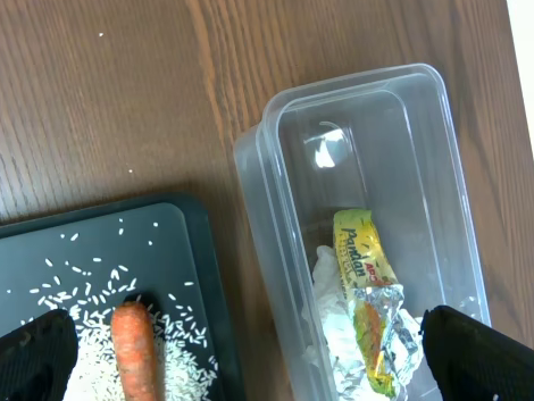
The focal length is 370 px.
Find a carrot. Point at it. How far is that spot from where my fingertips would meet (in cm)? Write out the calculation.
Where the fingertips would meet: pixel (242, 328), depth ≈ 9.5 cm
Carrot: pixel (132, 331), depth ≈ 24.9 cm
Forward = object depth - fingertip depth = 24.9 - 9.5 = 15.4 cm
Right of the fingertips ≈ -7.7 cm
Down from the fingertips ≈ 5.7 cm
Straight-line distance = √(forward² + right² + down²) = √(15.4² + (-7.7)² + 5.7²) = 18.1 cm
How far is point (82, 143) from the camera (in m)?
0.264
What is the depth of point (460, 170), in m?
0.252
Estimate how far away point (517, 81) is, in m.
0.407
